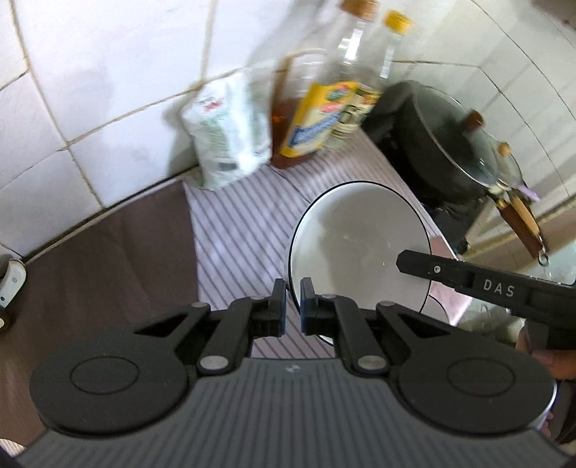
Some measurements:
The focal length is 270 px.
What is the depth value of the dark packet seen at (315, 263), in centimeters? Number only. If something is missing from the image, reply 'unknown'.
unknown
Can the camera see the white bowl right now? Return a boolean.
True
